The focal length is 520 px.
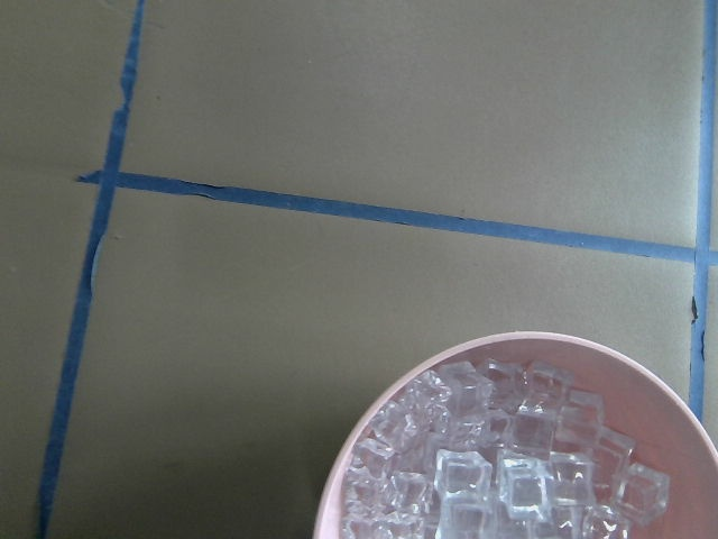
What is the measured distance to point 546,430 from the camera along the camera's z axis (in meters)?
0.289

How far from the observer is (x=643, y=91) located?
0.376 meters

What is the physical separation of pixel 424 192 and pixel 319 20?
5.53 inches

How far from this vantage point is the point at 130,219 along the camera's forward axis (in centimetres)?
33.4

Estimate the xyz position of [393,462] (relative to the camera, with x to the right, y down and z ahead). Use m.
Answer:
(0.018, 0.106, 0.283)

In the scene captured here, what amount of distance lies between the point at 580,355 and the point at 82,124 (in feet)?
1.090

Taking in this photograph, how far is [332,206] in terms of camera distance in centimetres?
34.7

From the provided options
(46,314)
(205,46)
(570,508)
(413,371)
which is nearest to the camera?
(413,371)

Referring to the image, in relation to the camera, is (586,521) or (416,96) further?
(416,96)

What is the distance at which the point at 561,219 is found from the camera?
0.360 m

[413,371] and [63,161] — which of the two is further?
[63,161]

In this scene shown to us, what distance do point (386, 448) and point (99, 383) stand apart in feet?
0.599

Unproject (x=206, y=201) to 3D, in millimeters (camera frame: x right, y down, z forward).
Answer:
(-100, -43, 340)

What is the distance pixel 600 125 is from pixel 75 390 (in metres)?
0.393

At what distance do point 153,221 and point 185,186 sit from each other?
0.031 meters

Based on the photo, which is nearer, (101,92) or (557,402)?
(557,402)

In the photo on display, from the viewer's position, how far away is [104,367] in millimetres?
323

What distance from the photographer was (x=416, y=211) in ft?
1.153

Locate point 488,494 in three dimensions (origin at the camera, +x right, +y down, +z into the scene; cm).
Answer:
(6.8, 12.0, 27.5)

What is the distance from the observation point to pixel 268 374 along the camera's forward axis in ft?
1.088

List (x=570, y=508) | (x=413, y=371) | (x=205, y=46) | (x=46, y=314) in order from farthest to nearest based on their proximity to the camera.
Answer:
(x=205, y=46), (x=46, y=314), (x=570, y=508), (x=413, y=371)

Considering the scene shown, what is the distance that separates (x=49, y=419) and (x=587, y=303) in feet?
1.162

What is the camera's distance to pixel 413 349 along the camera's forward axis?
34.1 cm
